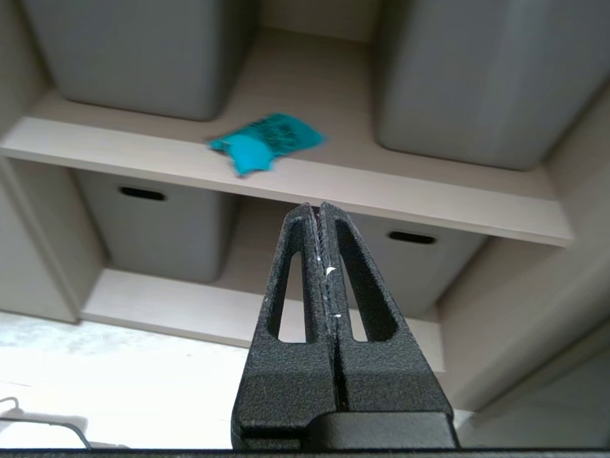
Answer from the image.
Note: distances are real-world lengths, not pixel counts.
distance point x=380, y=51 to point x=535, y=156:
25.9 cm
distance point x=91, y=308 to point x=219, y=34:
57.5 cm
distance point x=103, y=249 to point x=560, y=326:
79.6 cm
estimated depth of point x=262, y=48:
71.2 cm
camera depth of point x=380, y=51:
60.6 cm
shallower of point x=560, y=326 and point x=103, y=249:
point x=560, y=326
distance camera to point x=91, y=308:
77.4 cm
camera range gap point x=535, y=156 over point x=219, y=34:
8.8 cm
